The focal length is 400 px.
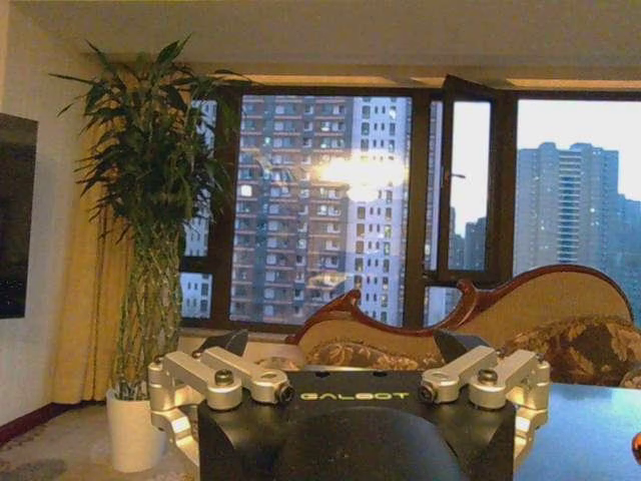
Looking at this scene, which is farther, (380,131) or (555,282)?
(380,131)

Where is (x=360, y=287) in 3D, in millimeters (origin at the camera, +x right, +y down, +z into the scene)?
(239, 267, 2527)

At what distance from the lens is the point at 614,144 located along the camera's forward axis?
2513 mm

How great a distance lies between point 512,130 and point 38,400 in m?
3.055

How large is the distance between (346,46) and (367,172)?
79.1 centimetres

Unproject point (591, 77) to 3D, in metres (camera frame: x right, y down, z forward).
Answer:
(1.621, -1.010, 2.385)

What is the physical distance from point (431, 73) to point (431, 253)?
1.091 meters

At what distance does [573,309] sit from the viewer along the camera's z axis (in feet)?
5.765

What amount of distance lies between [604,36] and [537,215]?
1.028 metres

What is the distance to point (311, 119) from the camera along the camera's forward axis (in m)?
2.551

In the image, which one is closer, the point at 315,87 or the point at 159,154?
the point at 159,154

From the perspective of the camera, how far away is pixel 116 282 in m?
2.173

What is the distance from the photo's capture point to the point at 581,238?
250.7cm

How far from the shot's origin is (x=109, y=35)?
189.6cm

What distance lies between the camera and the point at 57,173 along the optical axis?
6.472 ft

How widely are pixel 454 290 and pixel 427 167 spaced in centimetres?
79.3

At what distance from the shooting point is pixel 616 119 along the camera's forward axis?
251.6 cm

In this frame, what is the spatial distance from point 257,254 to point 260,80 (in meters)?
1.091

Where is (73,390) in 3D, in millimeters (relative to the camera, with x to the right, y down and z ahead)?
(-1293, 755, 2050)

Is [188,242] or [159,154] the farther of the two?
[188,242]

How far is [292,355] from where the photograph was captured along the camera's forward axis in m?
1.695
